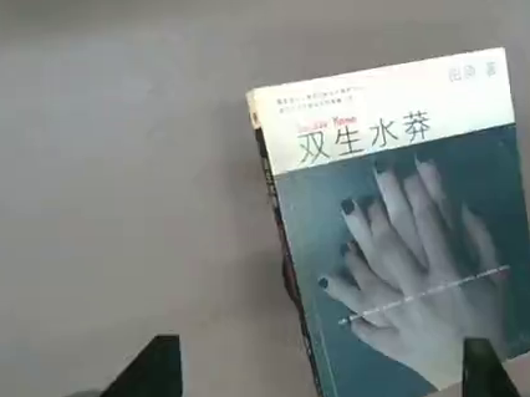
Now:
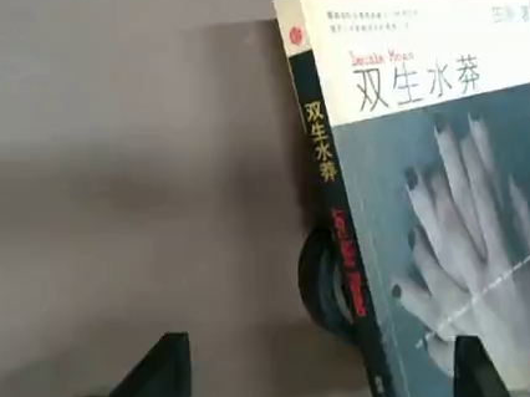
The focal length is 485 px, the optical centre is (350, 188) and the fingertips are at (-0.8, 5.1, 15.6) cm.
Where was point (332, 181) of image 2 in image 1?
[276, 208]
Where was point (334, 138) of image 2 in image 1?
[275, 182]
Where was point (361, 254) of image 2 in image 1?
[292, 256]
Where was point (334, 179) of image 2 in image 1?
[276, 207]
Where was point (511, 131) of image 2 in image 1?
[469, 168]
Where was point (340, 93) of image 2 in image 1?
[283, 152]
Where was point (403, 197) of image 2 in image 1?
[338, 219]
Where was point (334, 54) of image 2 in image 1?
[280, 127]
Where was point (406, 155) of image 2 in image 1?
[343, 190]
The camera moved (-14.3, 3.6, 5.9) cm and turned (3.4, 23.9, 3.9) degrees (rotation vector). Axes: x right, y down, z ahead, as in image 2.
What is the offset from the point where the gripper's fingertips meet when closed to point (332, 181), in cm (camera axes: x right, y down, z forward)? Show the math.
Match in image 1: (276, 208)
Lens distortion: small
With the camera's turn undone = (276, 208) rotated by (-3.4, -23.9, -3.9) degrees = (42, 257)
Disparity in x = 42 − 332 = -290 px
Pixels from centre = 42 − 350 = -308 px
Depth = (focal length × move right − pixels from centre × move ahead) ÷ disparity = (485 × (-14.3) − (-308) × 5.9) ÷ (-290) = (-6935.5 − (-1817.2)) ÷ (-290) = -5118.3 ÷ (-290) = 17.6 cm
Right of the camera = (x − centre x) × depth ÷ focal length = (332 − 350) × 17.6 ÷ 485 = -0.7 cm
Down from the camera = (y − centre y) × depth ÷ focal length = (181 − 188) × 17.6 ÷ 485 = -0.3 cm
From the fingertips = (right, down, depth) − fingertips = (-0.7, -0.3, 17.6) − (-0.8, 5.1, 15.6) = (0.1, -5.4, 2.0) cm
Between the fingers? no
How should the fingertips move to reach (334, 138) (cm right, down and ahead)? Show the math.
Match in image 1: (275, 182)
Lens distortion: small
With the camera's turn undone = (275, 182) rotated by (-3.4, -23.9, -3.9) degrees = (39, 227)
Disparity in x = 39 − 334 = -295 px
Pixels from centre = 39 − 350 = -311 px
Depth = (focal length × move right − pixels from centre × move ahead) ÷ disparity = (485 × (-14.3) − (-311) × 5.9) ÷ (-295) = (-6935.5 − (-1834.9)) ÷ (-295) = -5100.6 ÷ (-295) = 17.3 cm
Right of the camera = (x − centre x) × depth ÷ focal length = (334 − 350) × 17.3 ÷ 485 = -0.6 cm
Down from the camera = (y − centre y) × depth ÷ focal length = (138 − 188) × 17.3 ÷ 485 = -1.8 cm
From the fingertips = (right, down, depth) − fingertips = (-0.6, -1.8, 17.3) − (-0.8, 5.1, 15.6) = (0.2, -6.9, 1.7) cm
Between the fingers? no
